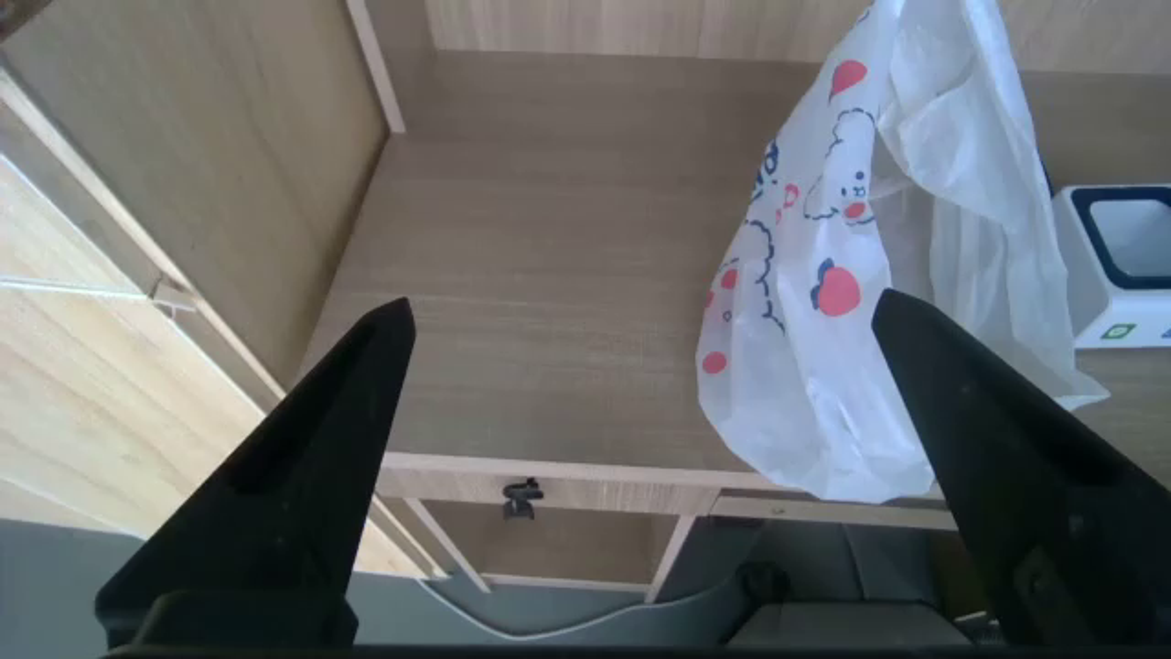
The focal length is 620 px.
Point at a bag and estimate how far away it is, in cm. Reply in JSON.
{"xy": [912, 209], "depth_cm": 51.0}
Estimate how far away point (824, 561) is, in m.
1.063
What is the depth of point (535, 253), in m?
0.513
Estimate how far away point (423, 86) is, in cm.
63.2
